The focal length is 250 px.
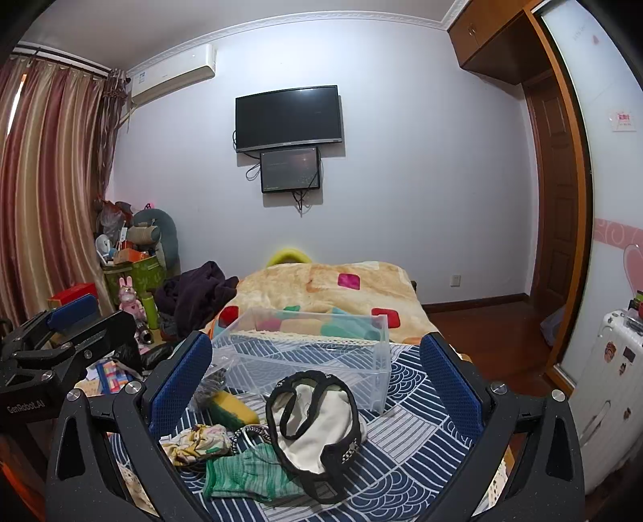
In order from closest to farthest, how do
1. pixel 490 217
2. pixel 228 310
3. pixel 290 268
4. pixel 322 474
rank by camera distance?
pixel 322 474
pixel 228 310
pixel 290 268
pixel 490 217

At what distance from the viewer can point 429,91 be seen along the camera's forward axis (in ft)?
4.525

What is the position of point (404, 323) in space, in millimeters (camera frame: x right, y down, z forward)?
(256, 160, 658)

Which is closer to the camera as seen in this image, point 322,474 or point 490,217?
point 322,474

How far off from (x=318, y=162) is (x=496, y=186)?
1.428 metres

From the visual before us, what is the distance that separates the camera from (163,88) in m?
1.400

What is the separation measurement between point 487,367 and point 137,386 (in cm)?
156.9

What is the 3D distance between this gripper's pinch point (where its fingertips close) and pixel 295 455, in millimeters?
158

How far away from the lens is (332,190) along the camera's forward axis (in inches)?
64.32

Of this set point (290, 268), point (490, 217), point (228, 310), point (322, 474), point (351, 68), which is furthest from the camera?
point (490, 217)

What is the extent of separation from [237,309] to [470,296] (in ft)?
6.035

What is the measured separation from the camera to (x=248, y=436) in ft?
0.709

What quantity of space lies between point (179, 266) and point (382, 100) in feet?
6.623

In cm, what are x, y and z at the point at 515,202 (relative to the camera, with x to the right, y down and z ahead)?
(169.5, -54.3, 153.9)

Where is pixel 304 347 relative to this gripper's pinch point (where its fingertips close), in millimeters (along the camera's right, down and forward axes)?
(-19, 116, 327)

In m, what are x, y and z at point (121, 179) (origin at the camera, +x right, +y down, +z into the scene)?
(-1.755, -0.796, 1.662)

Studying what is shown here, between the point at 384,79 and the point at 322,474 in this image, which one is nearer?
the point at 322,474

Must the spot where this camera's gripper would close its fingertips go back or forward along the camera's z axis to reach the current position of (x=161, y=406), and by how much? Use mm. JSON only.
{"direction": "back", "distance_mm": 65}

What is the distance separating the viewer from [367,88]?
1.419 metres

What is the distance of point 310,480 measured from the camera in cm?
15.3

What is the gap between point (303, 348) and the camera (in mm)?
450

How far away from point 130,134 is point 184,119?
2.111 ft

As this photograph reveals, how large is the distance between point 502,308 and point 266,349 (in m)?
2.151

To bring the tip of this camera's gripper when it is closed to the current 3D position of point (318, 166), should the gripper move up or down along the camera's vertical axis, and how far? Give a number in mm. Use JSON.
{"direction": "up", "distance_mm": 689}

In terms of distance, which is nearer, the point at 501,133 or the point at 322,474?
the point at 322,474

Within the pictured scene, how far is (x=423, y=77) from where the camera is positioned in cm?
134.8

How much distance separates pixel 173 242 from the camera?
1683mm
